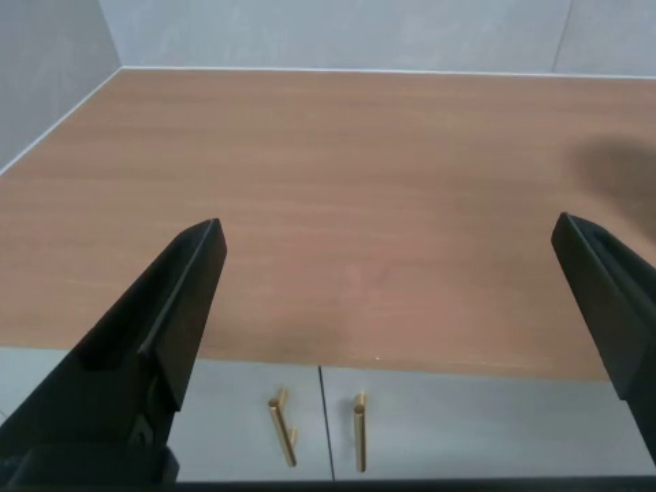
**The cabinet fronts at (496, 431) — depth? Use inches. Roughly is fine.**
19 inches

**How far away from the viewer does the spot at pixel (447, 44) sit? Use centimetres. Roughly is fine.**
77 centimetres

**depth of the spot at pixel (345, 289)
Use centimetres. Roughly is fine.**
43 centimetres

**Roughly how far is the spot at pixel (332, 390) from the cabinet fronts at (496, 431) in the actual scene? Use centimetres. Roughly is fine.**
20 centimetres

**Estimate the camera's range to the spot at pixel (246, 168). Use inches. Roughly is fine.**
23 inches

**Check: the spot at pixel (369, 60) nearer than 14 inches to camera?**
No

